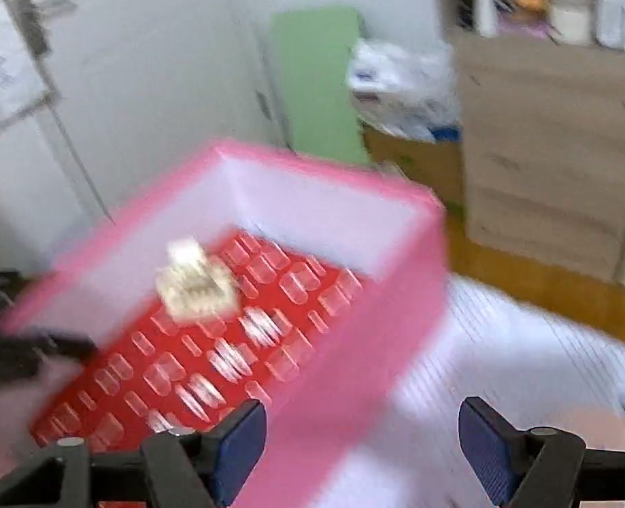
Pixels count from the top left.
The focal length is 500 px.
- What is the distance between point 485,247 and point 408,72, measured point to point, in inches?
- 20.5 in
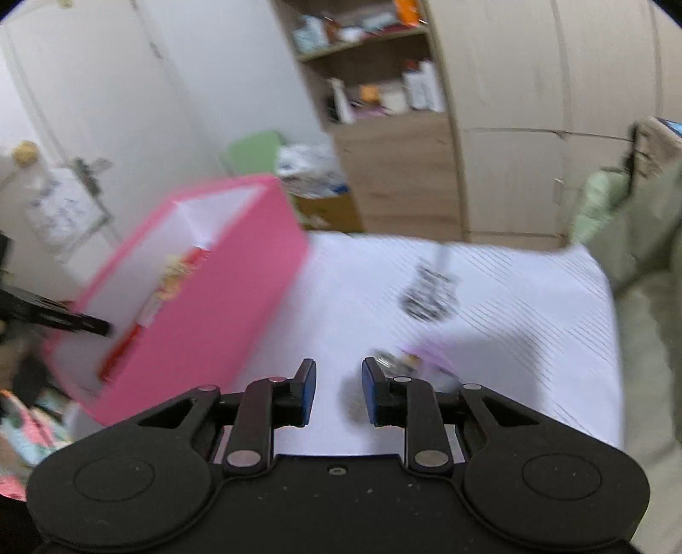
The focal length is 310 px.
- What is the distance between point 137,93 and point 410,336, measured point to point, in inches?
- 65.2 in
